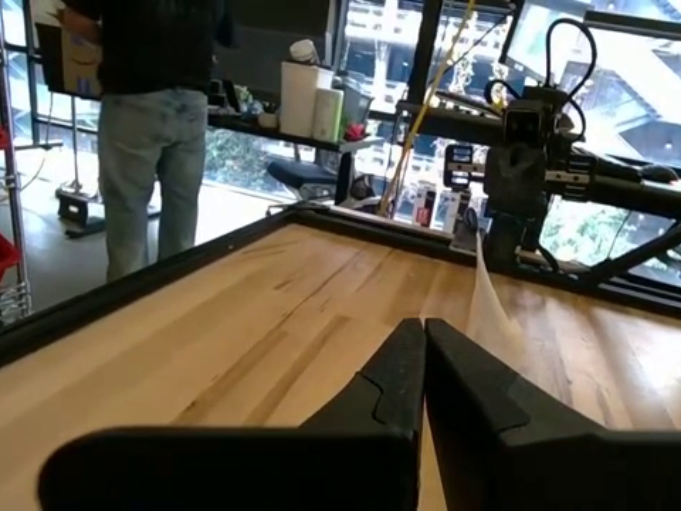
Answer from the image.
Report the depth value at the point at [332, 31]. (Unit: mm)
I'd say 2417 mm.
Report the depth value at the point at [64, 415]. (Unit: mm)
I'd say 306 mm.
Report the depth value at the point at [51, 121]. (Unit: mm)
I'd say 3047 mm.
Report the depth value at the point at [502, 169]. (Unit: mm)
I'd say 537 mm.
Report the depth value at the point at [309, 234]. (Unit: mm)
I'd say 661 mm.
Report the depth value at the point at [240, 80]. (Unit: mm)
I'd say 2651 mm.
